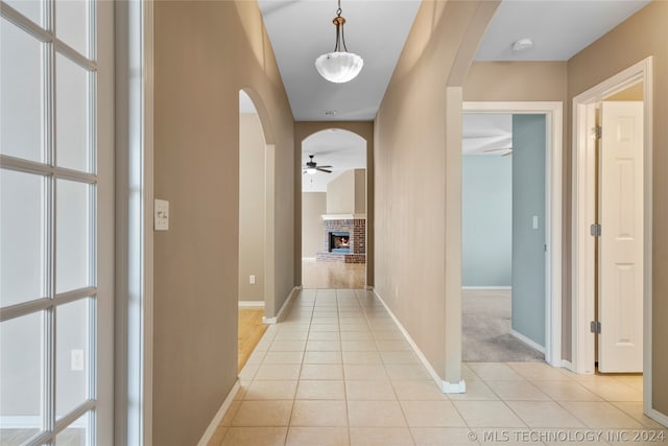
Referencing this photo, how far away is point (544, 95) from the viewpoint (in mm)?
2918

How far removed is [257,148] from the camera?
512 cm

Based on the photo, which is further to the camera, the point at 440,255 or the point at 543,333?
the point at 543,333

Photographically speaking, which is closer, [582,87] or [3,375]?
[3,375]

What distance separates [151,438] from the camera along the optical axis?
118 cm

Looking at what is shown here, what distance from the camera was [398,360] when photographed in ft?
9.44

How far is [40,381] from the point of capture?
87 cm

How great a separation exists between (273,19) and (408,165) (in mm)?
1793

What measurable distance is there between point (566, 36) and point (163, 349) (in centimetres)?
330

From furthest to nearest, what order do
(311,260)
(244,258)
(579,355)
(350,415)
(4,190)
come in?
(311,260)
(244,258)
(579,355)
(350,415)
(4,190)

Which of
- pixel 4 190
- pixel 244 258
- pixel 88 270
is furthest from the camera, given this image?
pixel 244 258

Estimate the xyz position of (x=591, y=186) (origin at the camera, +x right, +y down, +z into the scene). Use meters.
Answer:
(2.06, -0.29, 2.71)

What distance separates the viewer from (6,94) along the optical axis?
0.78m

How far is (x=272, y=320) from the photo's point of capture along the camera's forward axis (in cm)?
397

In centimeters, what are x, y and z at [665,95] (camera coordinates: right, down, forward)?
(199, -76, 203)

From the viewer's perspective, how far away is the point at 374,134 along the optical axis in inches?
233

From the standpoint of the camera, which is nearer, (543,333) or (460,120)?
(460,120)

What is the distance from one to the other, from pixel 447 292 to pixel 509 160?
5115 mm

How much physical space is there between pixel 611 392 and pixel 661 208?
1331 millimetres

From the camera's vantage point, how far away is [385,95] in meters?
4.61

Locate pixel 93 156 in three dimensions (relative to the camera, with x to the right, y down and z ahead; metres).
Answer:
(-0.74, -0.21, 1.04)

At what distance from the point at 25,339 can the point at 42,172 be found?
417 mm

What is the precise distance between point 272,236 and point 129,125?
2978 millimetres
